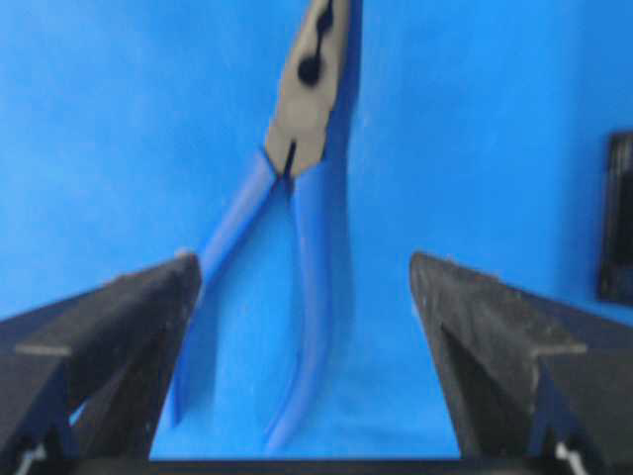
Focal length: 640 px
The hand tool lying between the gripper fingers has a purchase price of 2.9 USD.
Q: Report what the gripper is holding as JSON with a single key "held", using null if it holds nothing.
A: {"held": null}
Q: how far point (445, 57) from the nipper located at (302, 189)
Report lengths in cm. Use a full sentence.
A: The Euclidean distance from point (445, 57) to the nipper located at (302, 189) measures 6.0 cm.
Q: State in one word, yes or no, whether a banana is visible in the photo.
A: No
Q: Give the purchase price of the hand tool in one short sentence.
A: The hand tool's purchase price is 2.9 USD.
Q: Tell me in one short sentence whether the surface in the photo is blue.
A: Yes, the surface is blue.
Q: Order point (87, 356) and point (114, 188) by distance to the camera: which is closest? Use a full sentence.
A: Weighing point (87, 356) against point (114, 188) for camera distance, the nearer is point (87, 356).
Q: For this image, is the nipper located at (302, 189) less than 8.1 cm away from the camera?
A: no
